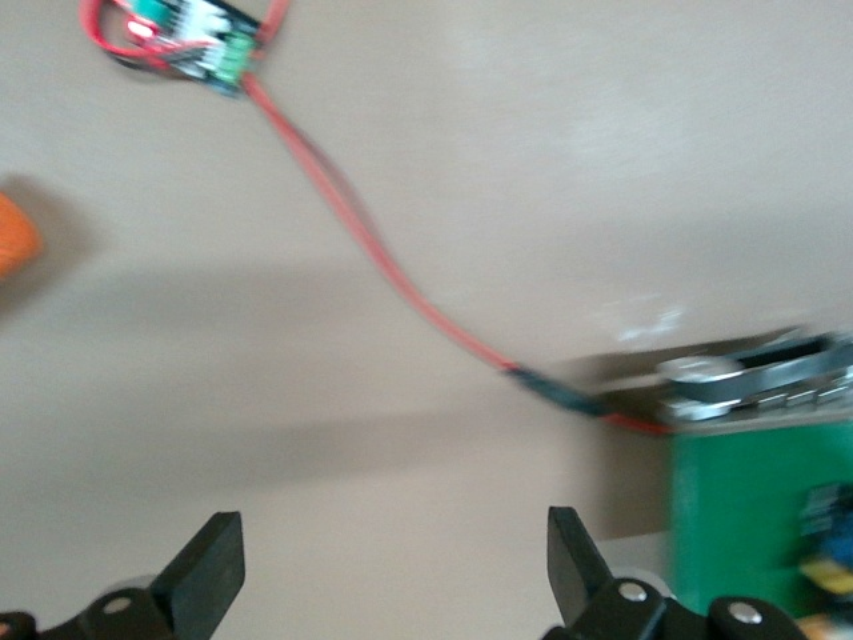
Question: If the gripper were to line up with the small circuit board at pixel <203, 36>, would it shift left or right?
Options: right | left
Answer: left

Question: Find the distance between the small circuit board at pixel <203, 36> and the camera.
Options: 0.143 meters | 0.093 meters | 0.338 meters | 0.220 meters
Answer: 0.220 meters

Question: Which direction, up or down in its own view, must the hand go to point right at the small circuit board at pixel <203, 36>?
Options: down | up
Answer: up

